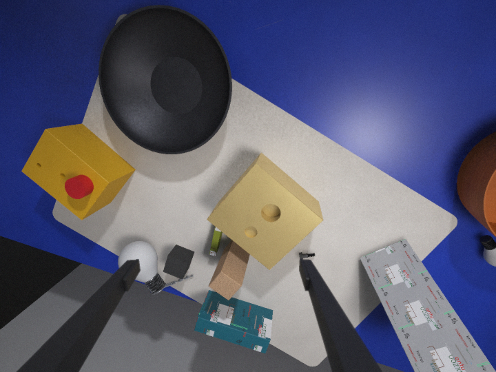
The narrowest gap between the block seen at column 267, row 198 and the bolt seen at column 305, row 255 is 35 millimetres.
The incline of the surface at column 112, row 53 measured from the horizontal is 53 degrees.
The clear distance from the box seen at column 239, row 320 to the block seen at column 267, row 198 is 115 millimetres.
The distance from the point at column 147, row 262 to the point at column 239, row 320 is 165 millimetres.
